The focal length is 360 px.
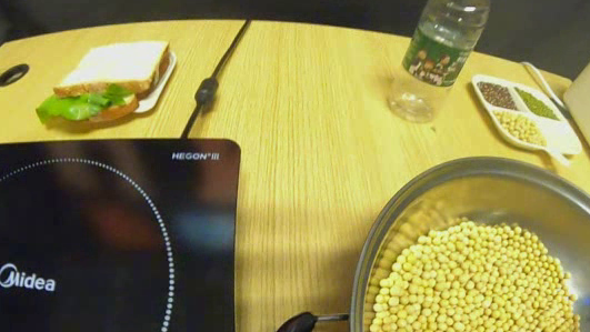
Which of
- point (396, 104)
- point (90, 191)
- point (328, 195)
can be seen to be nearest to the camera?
point (90, 191)

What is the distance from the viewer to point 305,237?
265 millimetres

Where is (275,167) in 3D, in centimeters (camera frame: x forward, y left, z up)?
(31.1, 1.8, -0.1)

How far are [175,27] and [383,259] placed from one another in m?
0.483

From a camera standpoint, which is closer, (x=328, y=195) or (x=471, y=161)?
(x=471, y=161)

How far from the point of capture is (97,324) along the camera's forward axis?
0.152 meters

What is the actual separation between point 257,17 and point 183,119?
344 mm

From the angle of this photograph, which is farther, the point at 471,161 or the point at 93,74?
the point at 93,74

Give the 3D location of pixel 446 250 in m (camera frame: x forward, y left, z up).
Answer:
(0.245, -0.114, -0.072)

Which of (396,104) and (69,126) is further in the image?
(396,104)

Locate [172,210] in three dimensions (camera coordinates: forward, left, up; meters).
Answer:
(0.209, 0.076, -0.029)

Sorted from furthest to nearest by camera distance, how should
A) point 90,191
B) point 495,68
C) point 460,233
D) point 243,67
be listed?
point 495,68
point 243,67
point 460,233
point 90,191

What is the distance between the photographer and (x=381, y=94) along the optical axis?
1.357 feet

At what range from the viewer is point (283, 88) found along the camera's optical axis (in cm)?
39.8

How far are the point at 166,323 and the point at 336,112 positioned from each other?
0.289 m

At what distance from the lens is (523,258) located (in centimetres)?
24.7

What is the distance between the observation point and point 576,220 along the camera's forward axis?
230mm

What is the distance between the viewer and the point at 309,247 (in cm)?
25.9

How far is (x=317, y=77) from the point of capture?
0.424m

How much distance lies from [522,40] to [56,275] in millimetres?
819

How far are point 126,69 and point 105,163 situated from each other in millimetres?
151

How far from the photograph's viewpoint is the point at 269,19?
1.924ft

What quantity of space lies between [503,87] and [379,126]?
25.2 centimetres
